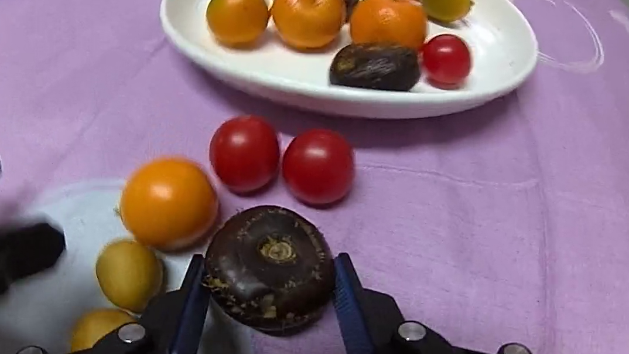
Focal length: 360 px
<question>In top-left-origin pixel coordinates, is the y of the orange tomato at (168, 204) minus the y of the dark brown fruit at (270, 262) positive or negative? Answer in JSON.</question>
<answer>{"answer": "negative"}</answer>
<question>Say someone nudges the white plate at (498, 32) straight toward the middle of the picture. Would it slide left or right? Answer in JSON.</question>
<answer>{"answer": "left"}</answer>
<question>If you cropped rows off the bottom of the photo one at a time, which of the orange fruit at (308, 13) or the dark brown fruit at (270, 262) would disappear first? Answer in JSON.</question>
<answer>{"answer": "the dark brown fruit"}</answer>
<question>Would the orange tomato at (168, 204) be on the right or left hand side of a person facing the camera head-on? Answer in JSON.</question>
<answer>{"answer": "right"}</answer>
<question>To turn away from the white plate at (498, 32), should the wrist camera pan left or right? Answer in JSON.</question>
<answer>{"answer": "left"}</answer>
